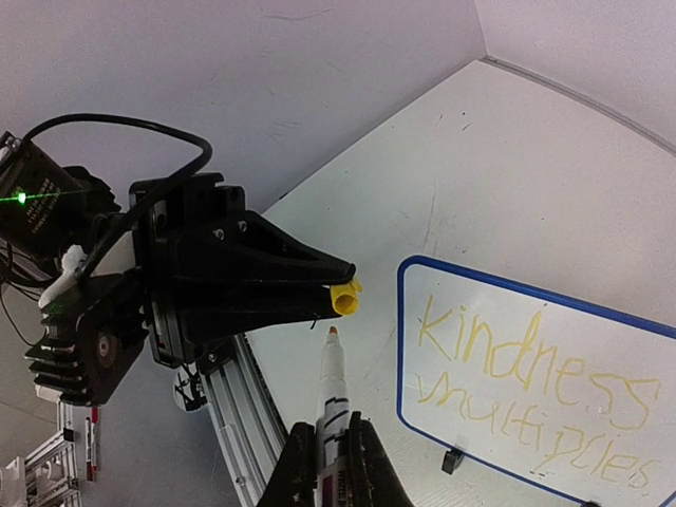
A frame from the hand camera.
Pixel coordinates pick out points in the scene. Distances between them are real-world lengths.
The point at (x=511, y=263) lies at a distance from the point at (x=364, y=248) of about 21.6cm.
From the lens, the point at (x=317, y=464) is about 7.5cm away.
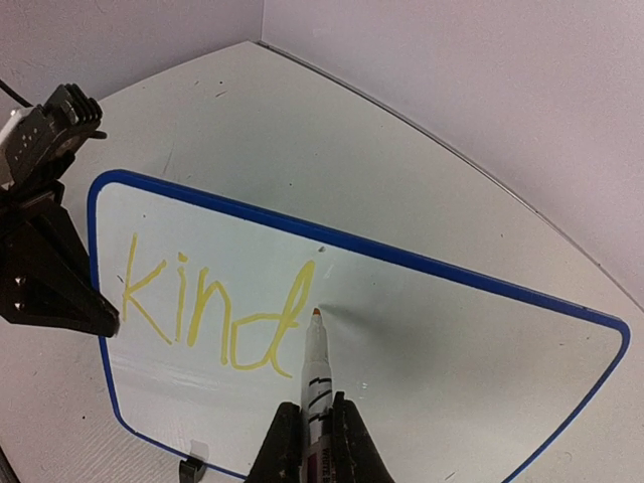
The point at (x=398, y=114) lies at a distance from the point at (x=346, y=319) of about 54.9cm.
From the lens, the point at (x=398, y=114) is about 60.1cm away.
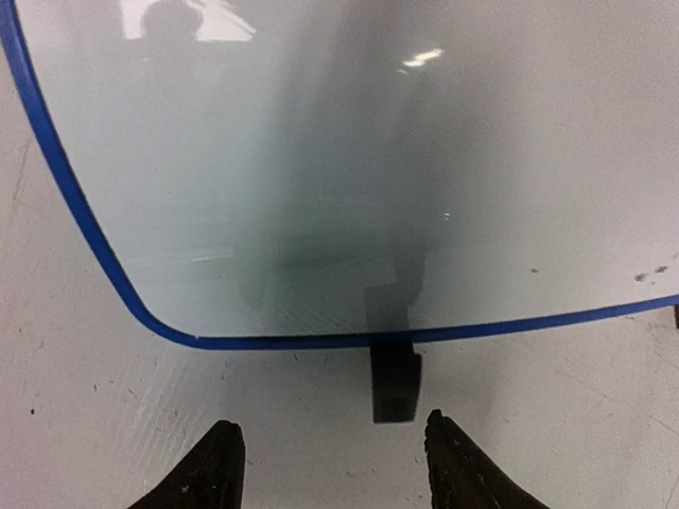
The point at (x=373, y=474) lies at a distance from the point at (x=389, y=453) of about 1.0cm.
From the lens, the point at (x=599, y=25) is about 17.6cm away.
